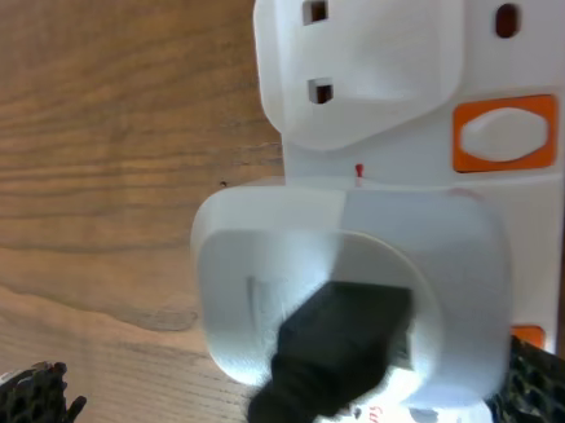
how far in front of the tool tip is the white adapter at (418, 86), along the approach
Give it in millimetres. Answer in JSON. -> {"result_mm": 26}
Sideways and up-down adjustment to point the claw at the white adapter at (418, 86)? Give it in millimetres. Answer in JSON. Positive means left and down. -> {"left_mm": -36, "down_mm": -62}
